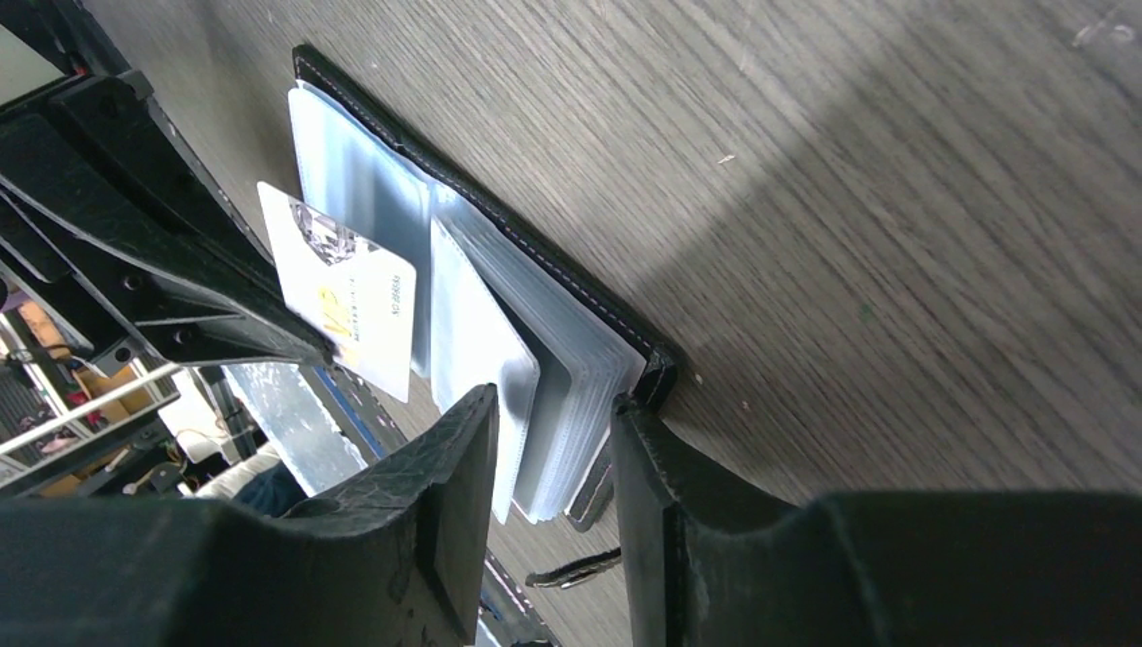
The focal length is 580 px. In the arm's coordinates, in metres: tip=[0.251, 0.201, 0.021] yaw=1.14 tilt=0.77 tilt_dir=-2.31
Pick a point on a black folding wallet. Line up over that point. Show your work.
Black folding wallet: at (315, 68)
Where the gripper would land: (552, 401)
Offset right in the picture ≈ -0.110 m
Offset up in the picture ≈ 0.060 m
Picture right, in the arm's axes = (cos(yaw), sin(yaw)) = (cos(1.14), sin(1.14)) = (0.418, 0.909)
Picture up, in the arm's axes = (-sin(yaw), cos(yaw)) = (-0.909, 0.418)
Move = offset right × picture right + offset up × picture up = -0.110 × (0.418, 0.909) + 0.060 × (-0.909, 0.418) = (-0.101, -0.075) m
Goal = tip + move = (0.251, 0.201) + (-0.101, -0.075) = (0.150, 0.126) m
Length of the move = √((-0.101)² + (-0.075)²) = 0.126 m
Lined up before moving (within 0.02 m)? 0.126 ≥ 0.02, so no
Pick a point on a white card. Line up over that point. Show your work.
White card: at (346, 279)
Where the gripper would land: (552, 401)
Offset right in the picture ≈ -0.081 m
Offset up in the picture ≈ 0.006 m
Picture right, in the arm's axes = (cos(yaw), sin(yaw)) = (cos(1.14), sin(1.14)) = (0.418, 0.909)
Picture up, in the arm's axes = (-sin(yaw), cos(yaw)) = (-0.909, 0.418)
Move = offset right × picture right + offset up × picture up = -0.081 × (0.418, 0.909) + 0.006 × (-0.909, 0.418) = (-0.039, -0.071) m
Goal = tip + move = (0.251, 0.201) + (-0.039, -0.071) = (0.212, 0.130) m
Length of the move = √((-0.039)² + (-0.071)²) = 0.081 m
Lined up before moving (within 0.02 m)? 0.081 ≥ 0.02, so no
